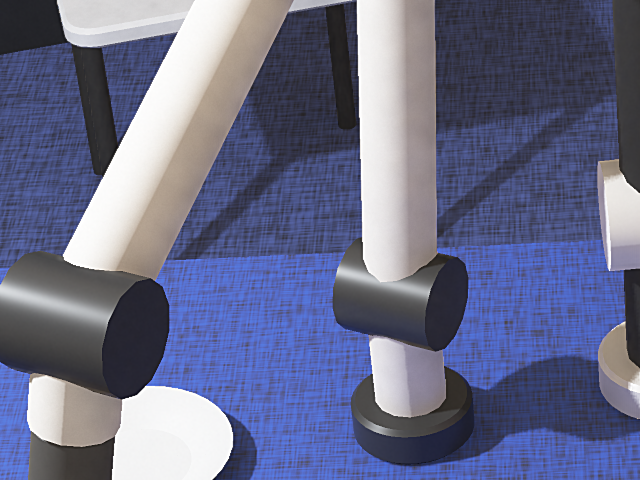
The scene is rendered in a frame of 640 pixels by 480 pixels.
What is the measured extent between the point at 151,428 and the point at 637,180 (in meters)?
0.460

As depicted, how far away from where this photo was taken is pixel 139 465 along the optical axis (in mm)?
2131

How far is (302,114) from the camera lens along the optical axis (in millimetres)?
4046

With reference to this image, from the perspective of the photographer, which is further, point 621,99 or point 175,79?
point 621,99

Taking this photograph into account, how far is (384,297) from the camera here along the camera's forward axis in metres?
2.031

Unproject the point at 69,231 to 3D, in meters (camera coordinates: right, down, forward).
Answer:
(-0.367, -0.012, 3.839)

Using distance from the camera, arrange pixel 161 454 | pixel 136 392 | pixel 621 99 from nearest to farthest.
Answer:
pixel 136 392 → pixel 621 99 → pixel 161 454

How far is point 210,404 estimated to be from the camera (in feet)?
7.091

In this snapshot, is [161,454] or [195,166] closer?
[195,166]

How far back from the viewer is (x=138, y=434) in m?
2.165

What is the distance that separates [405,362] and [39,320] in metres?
0.545

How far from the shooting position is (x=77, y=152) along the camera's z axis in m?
4.019

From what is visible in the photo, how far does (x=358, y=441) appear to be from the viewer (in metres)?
2.125

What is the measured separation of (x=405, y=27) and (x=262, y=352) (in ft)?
1.382

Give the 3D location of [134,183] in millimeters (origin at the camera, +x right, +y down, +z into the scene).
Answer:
(-115, -35, 1625)

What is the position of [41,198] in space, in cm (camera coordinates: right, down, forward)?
(-41.7, -6.2, 392.1)

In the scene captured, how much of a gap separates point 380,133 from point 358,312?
155 mm

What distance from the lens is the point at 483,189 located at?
382.3 cm

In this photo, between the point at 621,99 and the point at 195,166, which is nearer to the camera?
the point at 195,166

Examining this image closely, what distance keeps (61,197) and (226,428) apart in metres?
1.824

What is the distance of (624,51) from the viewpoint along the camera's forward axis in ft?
6.433

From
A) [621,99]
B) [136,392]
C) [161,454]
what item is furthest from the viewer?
[161,454]

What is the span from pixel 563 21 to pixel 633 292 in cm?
216.0
